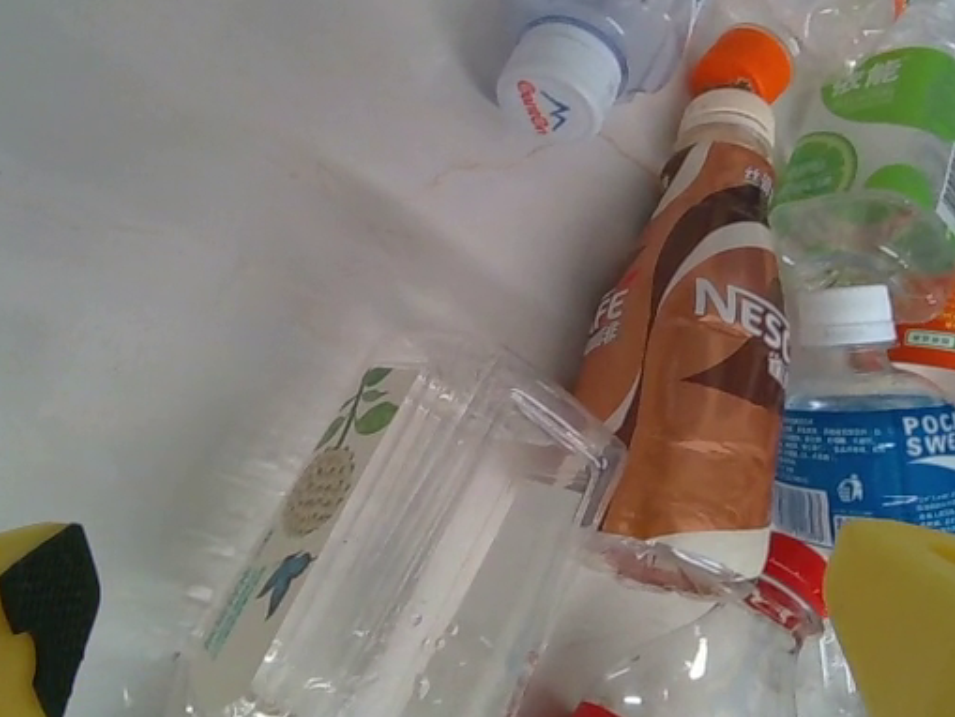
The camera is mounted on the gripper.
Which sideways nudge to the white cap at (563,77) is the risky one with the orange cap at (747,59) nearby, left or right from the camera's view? Right.
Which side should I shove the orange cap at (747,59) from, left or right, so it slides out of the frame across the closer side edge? Left.
